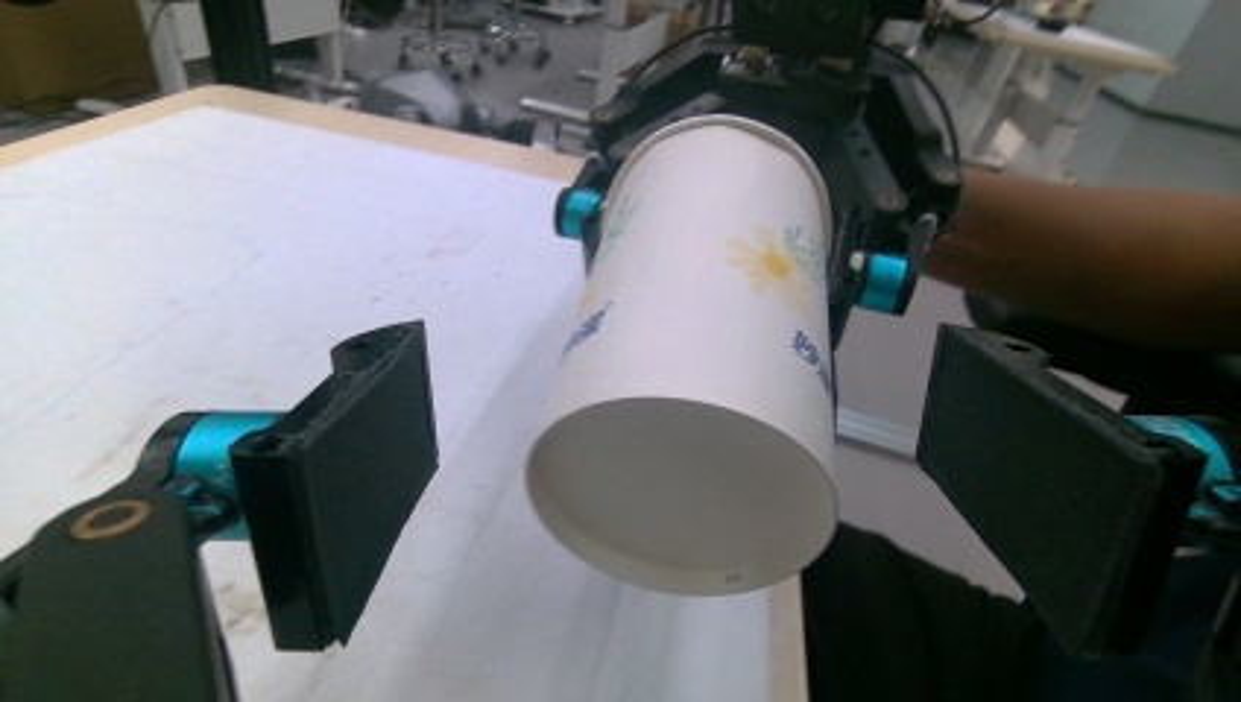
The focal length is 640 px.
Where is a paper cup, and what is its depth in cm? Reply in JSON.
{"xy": [677, 469], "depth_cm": 8.9}
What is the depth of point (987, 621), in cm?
36.3
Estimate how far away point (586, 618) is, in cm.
22.3
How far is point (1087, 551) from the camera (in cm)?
6.7
